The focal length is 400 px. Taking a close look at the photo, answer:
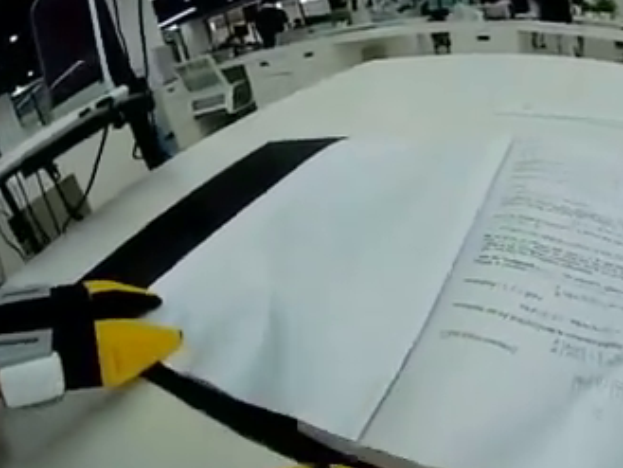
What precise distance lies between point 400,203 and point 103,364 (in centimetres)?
19.4

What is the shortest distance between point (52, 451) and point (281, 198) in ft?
0.799

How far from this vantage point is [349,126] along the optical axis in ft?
1.544

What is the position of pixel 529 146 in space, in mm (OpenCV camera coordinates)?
(172, -76, 282)

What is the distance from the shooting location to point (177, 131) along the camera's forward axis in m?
3.460

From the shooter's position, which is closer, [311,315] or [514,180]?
[311,315]

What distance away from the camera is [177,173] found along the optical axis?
0.502m

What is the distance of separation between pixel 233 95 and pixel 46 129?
2.789 meters

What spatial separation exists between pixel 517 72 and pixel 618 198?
0.540m

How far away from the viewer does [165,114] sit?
147.40 inches

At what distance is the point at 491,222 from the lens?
20.3cm

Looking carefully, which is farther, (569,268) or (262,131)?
(262,131)

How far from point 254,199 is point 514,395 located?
26.6 cm

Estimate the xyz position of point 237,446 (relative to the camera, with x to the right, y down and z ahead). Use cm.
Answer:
(-2.9, 8.0, 13.5)

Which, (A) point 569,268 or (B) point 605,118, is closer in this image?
(A) point 569,268

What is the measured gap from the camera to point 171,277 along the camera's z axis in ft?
0.848

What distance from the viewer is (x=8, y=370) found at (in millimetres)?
125

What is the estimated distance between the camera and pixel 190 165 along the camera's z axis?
51.6cm

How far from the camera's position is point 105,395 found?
17.7 cm

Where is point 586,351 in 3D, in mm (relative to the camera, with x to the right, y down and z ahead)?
(99, 38, 115)

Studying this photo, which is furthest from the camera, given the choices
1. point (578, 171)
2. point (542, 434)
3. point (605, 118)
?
point (605, 118)

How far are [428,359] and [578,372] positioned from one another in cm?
5.6

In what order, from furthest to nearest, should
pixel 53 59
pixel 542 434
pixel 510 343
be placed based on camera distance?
pixel 53 59, pixel 510 343, pixel 542 434
